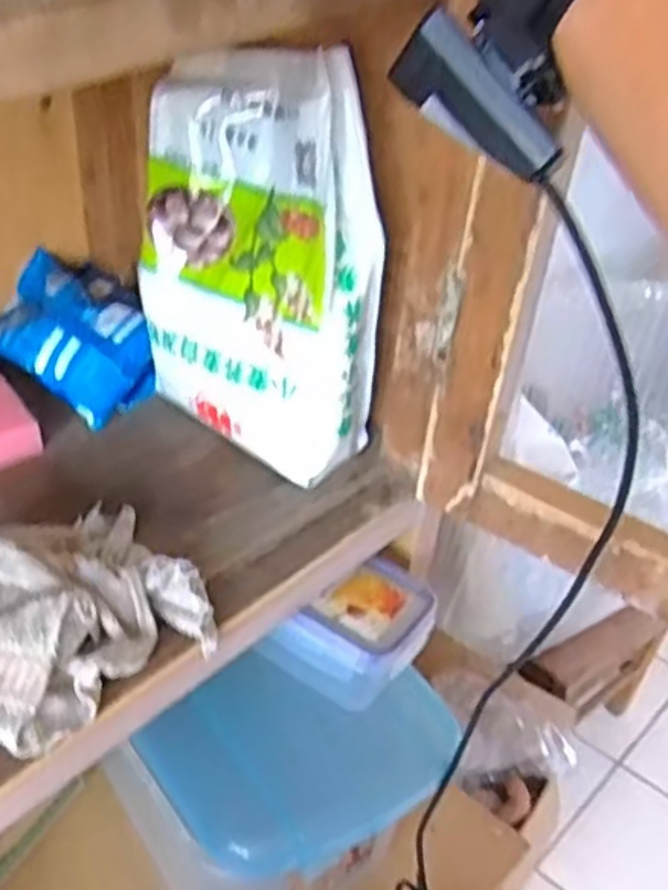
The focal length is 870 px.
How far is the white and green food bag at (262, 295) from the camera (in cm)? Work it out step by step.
Opposite edges: (301, 49), (301, 487)
Actual size ≈ 27.7 cm
Apparent size = 487 - 49 = 438 px
Distance from the camera = focal length · actual size / apparent size = 870 · 27.7 / 438 = 55.0 cm
